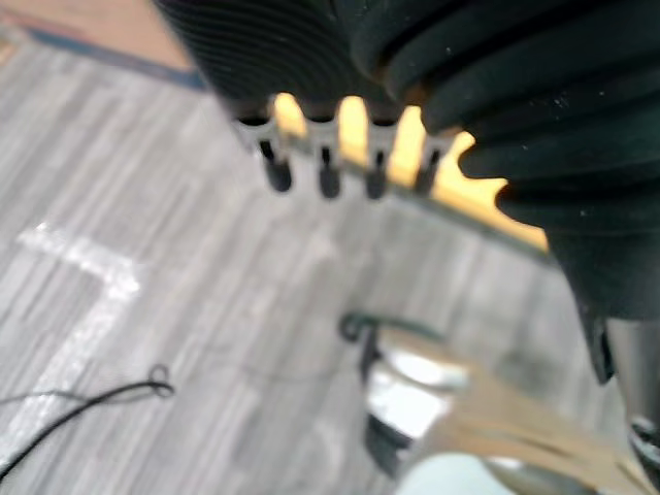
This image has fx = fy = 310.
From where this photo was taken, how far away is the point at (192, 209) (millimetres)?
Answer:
Depth: 589 mm.
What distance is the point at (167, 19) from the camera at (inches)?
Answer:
Looks like 2.9 in.
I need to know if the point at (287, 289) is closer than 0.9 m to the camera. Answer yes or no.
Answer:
yes
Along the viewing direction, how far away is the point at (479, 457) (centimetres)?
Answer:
Close to 18.6 cm.
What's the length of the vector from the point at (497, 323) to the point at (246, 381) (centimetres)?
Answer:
43.7 cm
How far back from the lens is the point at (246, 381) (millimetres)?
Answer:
About 522 mm.
